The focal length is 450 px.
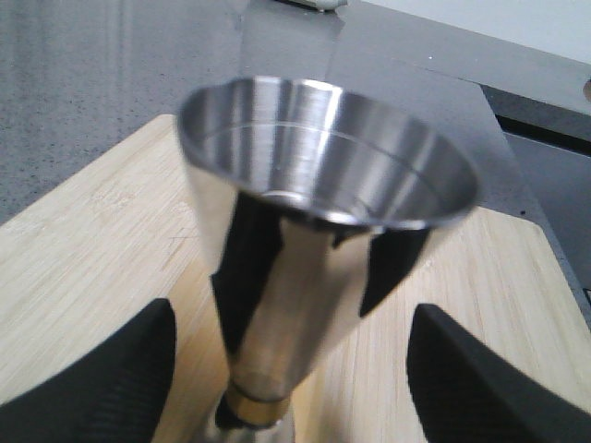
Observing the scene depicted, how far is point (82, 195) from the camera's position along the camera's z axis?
0.751 ft

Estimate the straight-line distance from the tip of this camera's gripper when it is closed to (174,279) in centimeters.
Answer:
9.4

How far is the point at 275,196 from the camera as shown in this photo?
8.7cm

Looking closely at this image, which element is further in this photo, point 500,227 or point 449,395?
point 500,227

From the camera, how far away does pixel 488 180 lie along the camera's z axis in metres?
0.408

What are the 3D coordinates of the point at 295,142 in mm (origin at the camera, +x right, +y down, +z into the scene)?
(0, -11, 86)

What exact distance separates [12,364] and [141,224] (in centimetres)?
8.5

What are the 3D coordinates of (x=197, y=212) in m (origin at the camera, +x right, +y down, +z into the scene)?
(-0.014, 0.001, 0.065)

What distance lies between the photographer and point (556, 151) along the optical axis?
0.742m

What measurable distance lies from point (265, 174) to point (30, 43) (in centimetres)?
44.6

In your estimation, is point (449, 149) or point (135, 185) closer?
point (449, 149)

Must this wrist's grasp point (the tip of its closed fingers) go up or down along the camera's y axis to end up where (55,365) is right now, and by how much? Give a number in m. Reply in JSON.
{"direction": "down", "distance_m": 0.021}

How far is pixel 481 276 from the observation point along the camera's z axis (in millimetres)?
249

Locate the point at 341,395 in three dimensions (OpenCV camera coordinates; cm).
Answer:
(1.6, 7.0, 16.6)

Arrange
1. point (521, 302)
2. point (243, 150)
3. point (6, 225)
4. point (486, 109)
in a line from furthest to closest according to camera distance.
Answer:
point (486, 109) → point (521, 302) → point (6, 225) → point (243, 150)

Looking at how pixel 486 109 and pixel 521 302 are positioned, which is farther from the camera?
pixel 486 109

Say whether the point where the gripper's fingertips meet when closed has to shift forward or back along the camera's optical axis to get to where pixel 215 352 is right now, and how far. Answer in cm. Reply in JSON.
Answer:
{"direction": "forward", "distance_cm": 5.3}

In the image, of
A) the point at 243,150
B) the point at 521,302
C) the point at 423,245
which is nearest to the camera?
the point at 423,245

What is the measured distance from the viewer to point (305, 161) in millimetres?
87

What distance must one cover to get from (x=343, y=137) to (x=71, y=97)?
33.7 cm

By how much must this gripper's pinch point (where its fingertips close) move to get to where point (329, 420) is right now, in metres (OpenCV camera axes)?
(0.012, 0.042, 0.041)

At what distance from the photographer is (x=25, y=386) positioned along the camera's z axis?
143 mm

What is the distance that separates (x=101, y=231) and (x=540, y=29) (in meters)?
1.232

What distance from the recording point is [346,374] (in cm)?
17.5

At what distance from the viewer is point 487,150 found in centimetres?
47.2

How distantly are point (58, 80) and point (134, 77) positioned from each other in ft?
0.212

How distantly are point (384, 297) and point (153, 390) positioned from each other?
6.1cm
